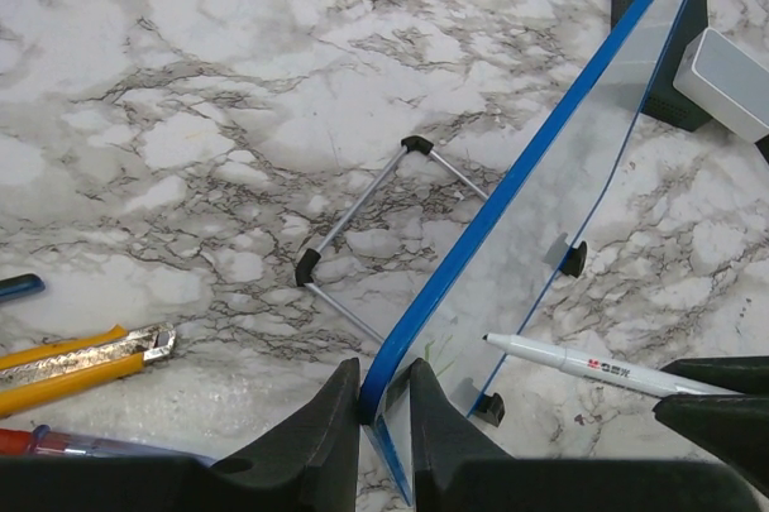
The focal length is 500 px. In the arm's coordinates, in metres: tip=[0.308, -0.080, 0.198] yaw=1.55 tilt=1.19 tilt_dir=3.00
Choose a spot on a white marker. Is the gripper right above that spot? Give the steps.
White marker: pixel (659, 384)
Spot straight below the gripper: (386, 372)
Error right in the image ≈ 0.100 m
Error up in the image ≈ 0.000 m
Image right, in the arm's axes = (cos(yaw), sin(yaw)) = (cos(1.55), sin(1.55)) = (0.021, 1.000)
Image up, in the arm's axes = (-sin(yaw), cos(yaw)) = (-1.000, 0.021)
Move = error right × image right + error up × image up = 0.100 × (0.021, 1.000) + 0.000 × (-1.000, 0.021) = (0.002, 0.100) m
New position = tip + move = (0.308, -0.080) + (0.002, 0.100) = (0.310, 0.020) m
Length of the move = √(0.002² + 0.100²) = 0.100 m
Lined up (within 0.02 m)? 0.100 ≥ 0.02, so no
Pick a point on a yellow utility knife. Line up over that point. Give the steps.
Yellow utility knife: pixel (38, 376)
Spot straight below the gripper: (386, 372)
Error right in the image ≈ -0.153 m
Error up in the image ≈ 0.020 m
Image right, in the arm's axes = (cos(yaw), sin(yaw)) = (cos(1.55), sin(1.55)) = (0.021, 1.000)
Image up, in the arm's axes = (-sin(yaw), cos(yaw)) = (-1.000, 0.021)
Move = error right × image right + error up × image up = -0.153 × (0.021, 1.000) + 0.020 × (-1.000, 0.021) = (-0.023, -0.153) m
New position = tip + move = (0.308, -0.080) + (-0.023, -0.153) = (0.285, -0.233) m
Length of the move = √((-0.023)² + (-0.153)²) = 0.155 m
Lined up already (within 0.02 m)? 0.155 ≥ 0.02, so no
